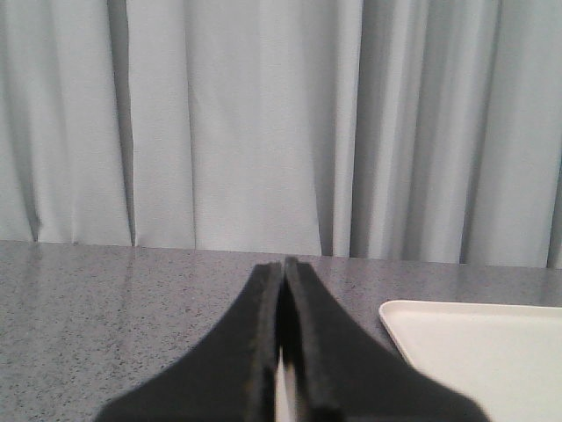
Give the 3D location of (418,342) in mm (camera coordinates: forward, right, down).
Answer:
(394, 124, 137)

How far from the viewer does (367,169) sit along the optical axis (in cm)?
67.3

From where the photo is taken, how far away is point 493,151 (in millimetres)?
682

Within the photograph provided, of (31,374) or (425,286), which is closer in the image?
(31,374)

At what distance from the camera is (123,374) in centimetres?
32.0

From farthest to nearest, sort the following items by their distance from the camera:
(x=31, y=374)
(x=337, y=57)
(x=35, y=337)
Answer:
(x=337, y=57) > (x=35, y=337) > (x=31, y=374)

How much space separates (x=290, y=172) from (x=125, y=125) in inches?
9.70

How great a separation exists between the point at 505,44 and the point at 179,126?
50.9 cm

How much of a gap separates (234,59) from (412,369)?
0.604 metres

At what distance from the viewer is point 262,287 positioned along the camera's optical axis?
0.103 meters

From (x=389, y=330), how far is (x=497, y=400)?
0.339ft

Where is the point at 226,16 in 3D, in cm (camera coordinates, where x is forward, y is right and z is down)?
(61.9, -8.0, -25.0)

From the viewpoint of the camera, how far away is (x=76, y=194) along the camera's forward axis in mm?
617

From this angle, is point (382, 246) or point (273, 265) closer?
point (273, 265)

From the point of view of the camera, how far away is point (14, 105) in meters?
0.608

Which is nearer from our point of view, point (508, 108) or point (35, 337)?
point (35, 337)

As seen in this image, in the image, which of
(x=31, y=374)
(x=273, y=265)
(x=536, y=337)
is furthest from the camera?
(x=536, y=337)

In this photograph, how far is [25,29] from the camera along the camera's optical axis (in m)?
0.596

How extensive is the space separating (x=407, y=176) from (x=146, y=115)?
403 millimetres

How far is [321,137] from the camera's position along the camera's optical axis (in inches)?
25.70

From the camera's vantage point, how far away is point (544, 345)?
0.403 metres

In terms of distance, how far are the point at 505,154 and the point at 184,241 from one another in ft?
1.668

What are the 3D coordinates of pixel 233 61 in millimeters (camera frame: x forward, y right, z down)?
(626, -71, -188)
